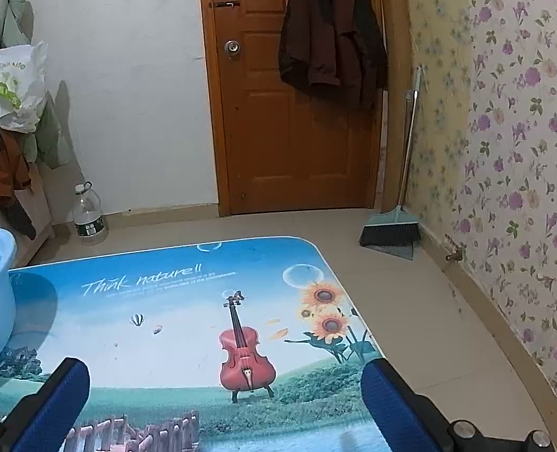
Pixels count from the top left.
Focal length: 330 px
Is the separation between the spot at pixel (265, 78) and the camera under 90 cm? (yes/no)
Answer:
no
The spot at pixel (235, 265) and the spot at pixel (372, 260): which of them is farther from the lens?
Answer:
the spot at pixel (372, 260)
The spot at pixel (302, 119) and the spot at pixel (479, 359): which one is nearer to the camera?
Answer:
the spot at pixel (479, 359)
What's the depth to the spot at pixel (223, 319)? Round it.
Answer:
30 cm
How far is the spot at pixel (5, 74) from me, looking through this camera? Round it.
Answer:
75 cm
Give an estimate of the distance between the spot at pixel (302, 119) and the spot at pixel (372, 260). Round it.
Answer:
77 cm
Quick check: how far is the spot at pixel (223, 319) from the spot at pixel (235, 265)? Round it.
Answer:
10 cm
